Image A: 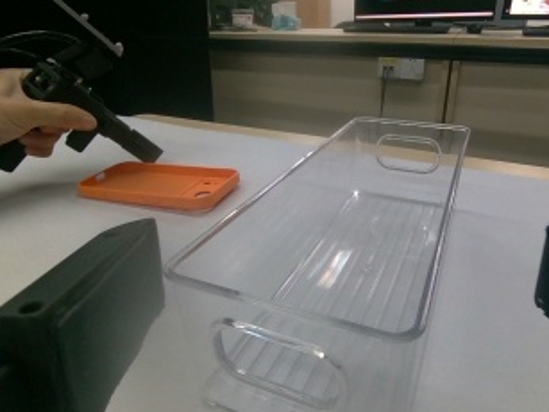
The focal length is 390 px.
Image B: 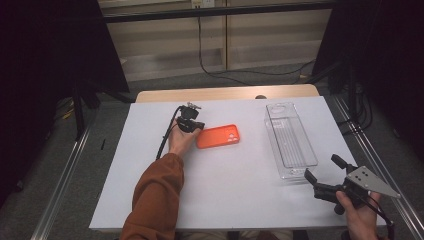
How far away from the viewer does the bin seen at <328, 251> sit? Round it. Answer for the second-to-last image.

29 cm

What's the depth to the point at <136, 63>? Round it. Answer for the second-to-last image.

155 cm

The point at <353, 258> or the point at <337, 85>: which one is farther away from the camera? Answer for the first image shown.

the point at <337, 85>

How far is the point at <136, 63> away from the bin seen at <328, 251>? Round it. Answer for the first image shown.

150 cm

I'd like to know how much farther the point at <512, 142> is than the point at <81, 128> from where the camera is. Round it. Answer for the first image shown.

98 cm

